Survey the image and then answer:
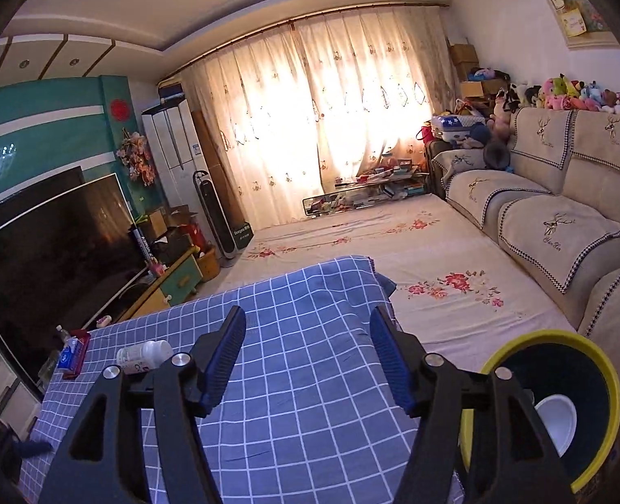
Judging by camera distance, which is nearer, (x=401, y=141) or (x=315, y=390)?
(x=315, y=390)

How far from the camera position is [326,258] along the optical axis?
62.75 inches

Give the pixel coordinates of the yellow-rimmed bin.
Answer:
(553, 406)

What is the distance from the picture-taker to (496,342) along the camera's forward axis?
0.660m

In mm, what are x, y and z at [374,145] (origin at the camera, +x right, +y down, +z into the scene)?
(680, -1119, 2409)

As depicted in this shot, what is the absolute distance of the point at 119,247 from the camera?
1.538 meters

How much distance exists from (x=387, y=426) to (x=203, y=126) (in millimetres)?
2945

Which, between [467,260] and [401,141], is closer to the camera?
[467,260]

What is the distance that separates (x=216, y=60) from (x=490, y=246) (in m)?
3.088

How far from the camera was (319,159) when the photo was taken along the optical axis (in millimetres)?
2540

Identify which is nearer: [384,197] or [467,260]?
[467,260]

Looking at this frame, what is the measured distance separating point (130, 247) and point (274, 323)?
1932 millimetres

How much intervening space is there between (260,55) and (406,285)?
2.618 metres

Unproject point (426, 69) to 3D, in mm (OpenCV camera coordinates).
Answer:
(1241, -1917, 1914)

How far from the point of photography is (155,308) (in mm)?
1483

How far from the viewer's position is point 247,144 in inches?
98.42

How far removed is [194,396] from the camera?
6.1 cm

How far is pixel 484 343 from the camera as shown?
685 mm
